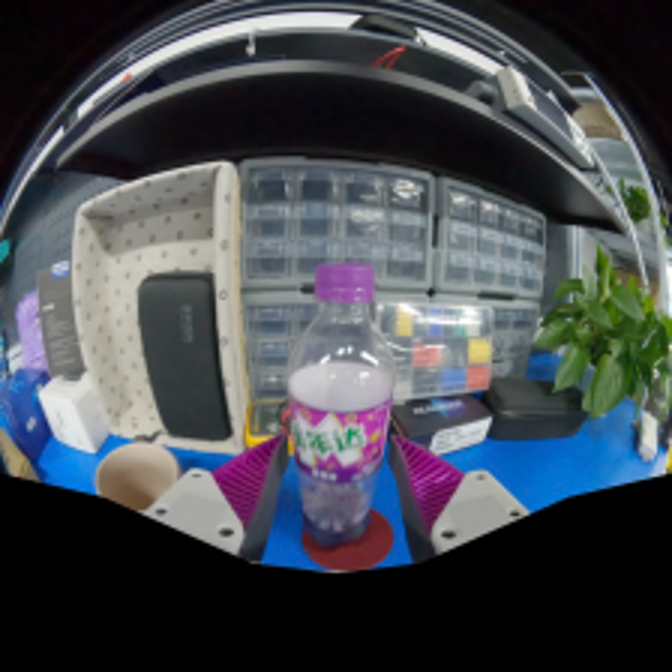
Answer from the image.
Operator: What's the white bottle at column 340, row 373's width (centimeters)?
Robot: 5.1 cm
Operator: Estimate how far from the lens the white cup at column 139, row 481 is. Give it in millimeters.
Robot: 173 mm
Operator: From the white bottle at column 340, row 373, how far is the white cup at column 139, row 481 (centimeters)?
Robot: 24.8 cm
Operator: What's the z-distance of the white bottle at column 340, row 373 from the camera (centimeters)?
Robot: 11.9 cm
